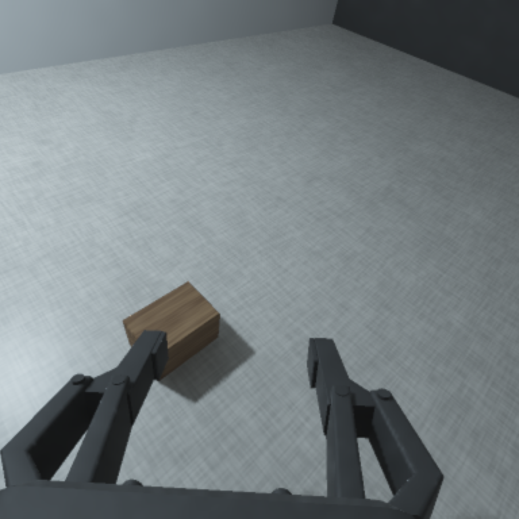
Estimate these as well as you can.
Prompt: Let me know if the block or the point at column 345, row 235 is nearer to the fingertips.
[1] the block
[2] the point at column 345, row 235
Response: [1]

